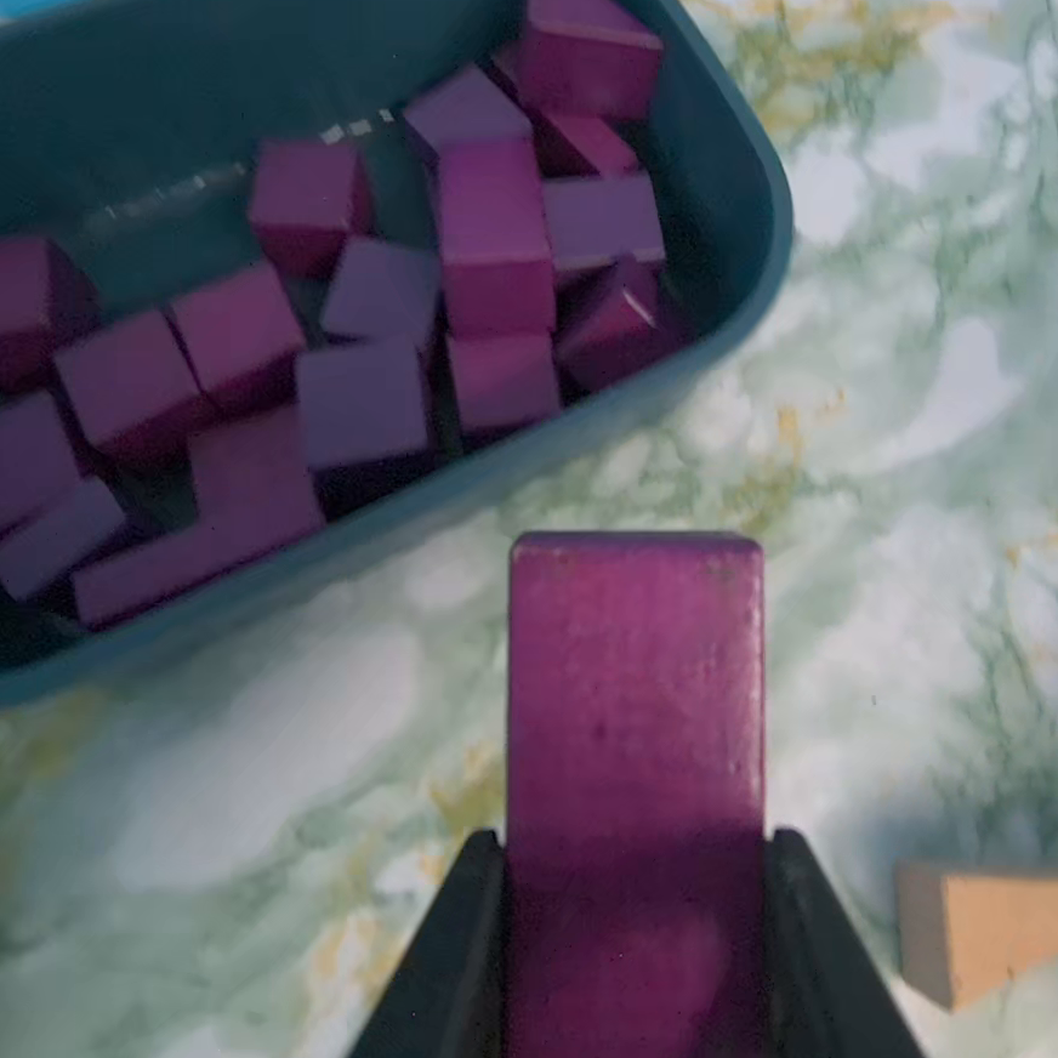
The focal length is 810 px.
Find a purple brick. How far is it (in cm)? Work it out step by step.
Pixel: (632, 955)
Endpoints: (506, 832), (763, 831)
Size in the image = sqrt((763 - 506)^2 + (832 - 831)^2) = 257 px
Physical size ≈ 2.8 cm
Distance from the camera = focal length * physical size / size in the image = 810 * 2.8 / 257 = 8.8 cm
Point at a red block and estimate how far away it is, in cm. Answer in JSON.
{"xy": [131, 388], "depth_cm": 21.7}
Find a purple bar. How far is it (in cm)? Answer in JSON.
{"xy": [9, 460], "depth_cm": 20.7}
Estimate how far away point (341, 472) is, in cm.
20.3
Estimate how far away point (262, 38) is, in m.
0.249
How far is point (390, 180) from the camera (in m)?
0.280
